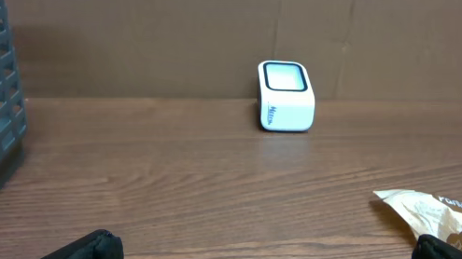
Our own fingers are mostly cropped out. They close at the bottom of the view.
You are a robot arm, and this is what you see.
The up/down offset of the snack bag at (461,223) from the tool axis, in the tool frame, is 0.126 metres down.
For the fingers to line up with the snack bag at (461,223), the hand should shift 0.191 metres right.
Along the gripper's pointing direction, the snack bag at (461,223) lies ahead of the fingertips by 0.155 metres.
